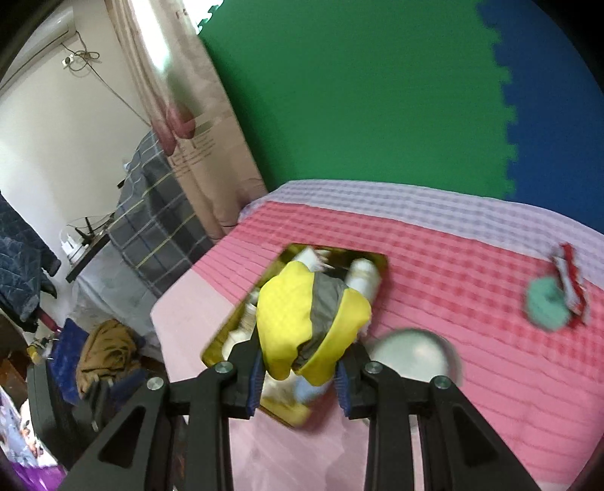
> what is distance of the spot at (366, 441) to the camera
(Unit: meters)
0.176
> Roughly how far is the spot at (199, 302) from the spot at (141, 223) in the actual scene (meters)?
0.611
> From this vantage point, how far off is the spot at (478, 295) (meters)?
0.235
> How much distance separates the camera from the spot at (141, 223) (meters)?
0.798
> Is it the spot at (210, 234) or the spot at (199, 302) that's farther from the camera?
spot at (210, 234)
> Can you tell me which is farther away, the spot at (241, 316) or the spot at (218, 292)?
spot at (218, 292)
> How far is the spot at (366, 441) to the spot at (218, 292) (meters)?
0.378
